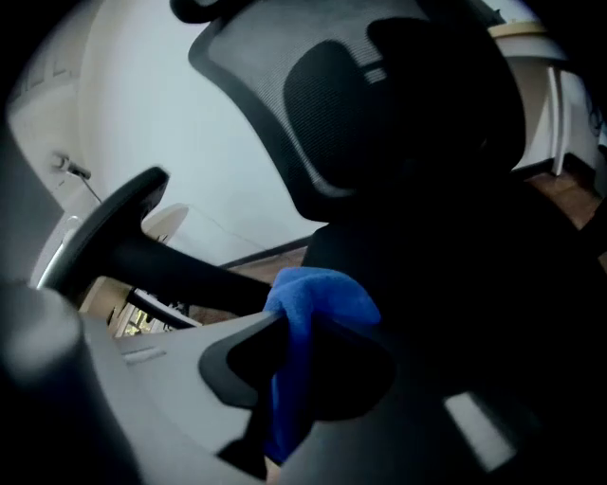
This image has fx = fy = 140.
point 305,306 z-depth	3.7 inches
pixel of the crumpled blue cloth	318,297
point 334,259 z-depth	8.2 inches
